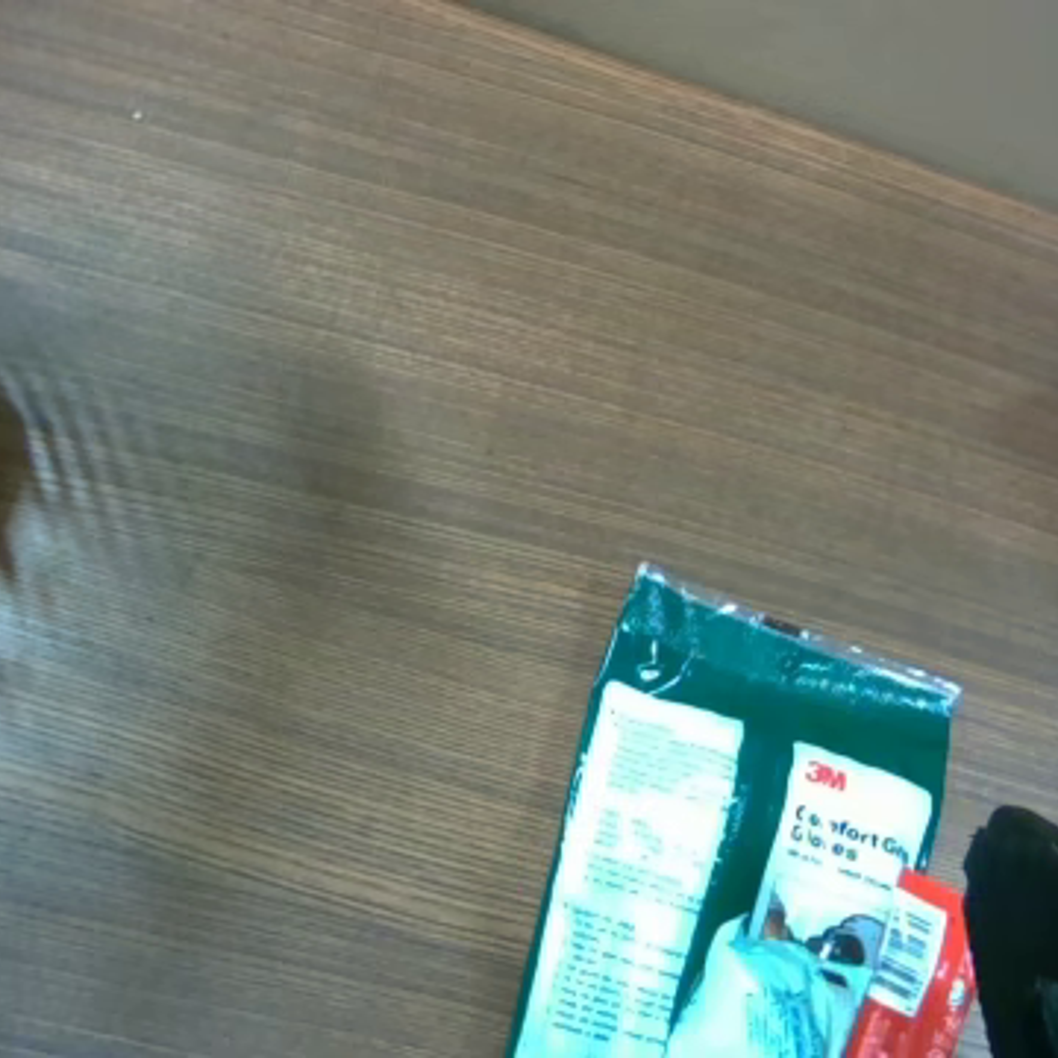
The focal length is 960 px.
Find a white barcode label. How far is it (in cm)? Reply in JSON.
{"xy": [918, 924], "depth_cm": 33.4}
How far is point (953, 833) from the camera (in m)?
0.357
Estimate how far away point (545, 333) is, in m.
0.394
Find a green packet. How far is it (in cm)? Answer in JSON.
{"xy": [759, 759], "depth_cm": 34.0}
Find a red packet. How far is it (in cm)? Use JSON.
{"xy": [918, 1003], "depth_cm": 32.7}
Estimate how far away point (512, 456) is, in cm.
37.6
